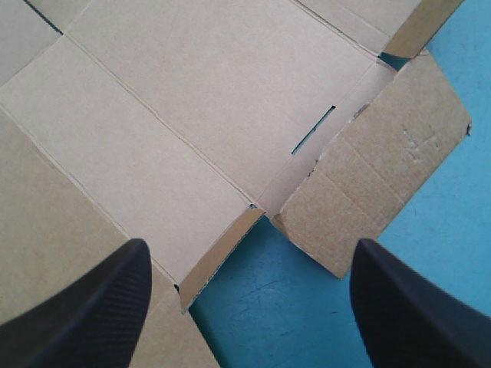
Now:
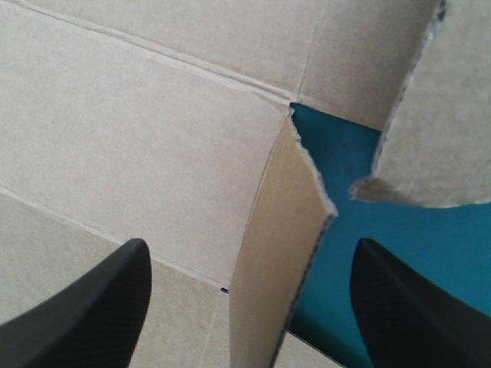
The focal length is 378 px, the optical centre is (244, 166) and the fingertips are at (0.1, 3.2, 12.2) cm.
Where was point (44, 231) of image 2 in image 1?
[83, 218]
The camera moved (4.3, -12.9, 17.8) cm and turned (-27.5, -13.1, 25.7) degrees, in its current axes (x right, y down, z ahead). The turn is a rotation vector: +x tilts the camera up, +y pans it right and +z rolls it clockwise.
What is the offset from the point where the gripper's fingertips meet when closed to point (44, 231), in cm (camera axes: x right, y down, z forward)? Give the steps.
In image 1: (83, 218)
Lens distortion: small
Corrected for the turn = (83, 218) rotated by (27.5, 13.1, -25.7) degrees = (171, 84)
Shift in y = 84 - 231 = -147 px
Pixels from centre = 84 - 166 = -82 px
Depth = (focal length * move down - pixels from centre * move ahead) / shift = (378 * (-12.9) - (-82) * 17.8) / (-147) = (-4876.2 - (-1459.6)) / (-147) = -3416.6 / (-147) = 23.2 cm
Right of the camera = (x - centre x) * depth / focal length = (44 - 244) * 23.2 / 378 = -12.3 cm
Down from the camera = (y - centre y) * depth / focal length = (231 - 166) * 23.2 / 378 = 4.0 cm
Offset = (right, down, depth) - fingertips = (-12.3, 4.0, 23.2) - (0.1, 3.2, 12.2) = (-12.4, 0.8, 11.0) cm
Between the fingers? no
